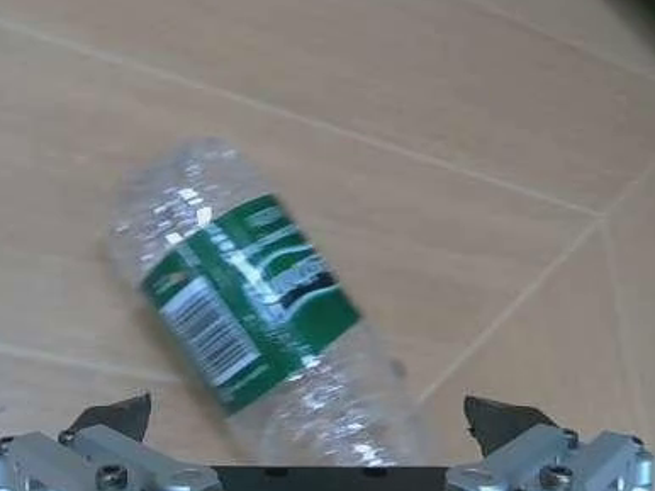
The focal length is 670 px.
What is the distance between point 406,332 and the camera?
0.306 m

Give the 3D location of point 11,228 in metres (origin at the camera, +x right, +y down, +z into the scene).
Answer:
(-0.123, -0.007, 0.247)

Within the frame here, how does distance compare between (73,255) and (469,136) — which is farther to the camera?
(469,136)

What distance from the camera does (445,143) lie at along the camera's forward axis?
1.218ft

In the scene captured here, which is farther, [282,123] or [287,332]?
[282,123]

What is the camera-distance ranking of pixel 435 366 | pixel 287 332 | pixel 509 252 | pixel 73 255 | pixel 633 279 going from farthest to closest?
pixel 633 279 → pixel 509 252 → pixel 435 366 → pixel 73 255 → pixel 287 332

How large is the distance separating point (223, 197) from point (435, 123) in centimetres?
17.9

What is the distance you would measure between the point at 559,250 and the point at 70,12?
10.99 inches

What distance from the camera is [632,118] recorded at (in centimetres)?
45.9

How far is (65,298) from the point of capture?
24.5 cm

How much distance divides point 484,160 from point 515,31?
0.120 m

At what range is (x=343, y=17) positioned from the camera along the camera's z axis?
0.381 meters

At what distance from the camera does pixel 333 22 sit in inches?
14.77

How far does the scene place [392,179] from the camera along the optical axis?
34.3 centimetres

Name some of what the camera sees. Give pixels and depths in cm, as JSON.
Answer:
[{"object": "bottle", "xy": [251, 318], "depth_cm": 22.4}]

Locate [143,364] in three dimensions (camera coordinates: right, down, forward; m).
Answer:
(-0.071, 0.046, 0.248)

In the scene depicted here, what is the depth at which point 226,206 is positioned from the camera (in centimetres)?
23.1

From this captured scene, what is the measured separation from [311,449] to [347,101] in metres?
0.194
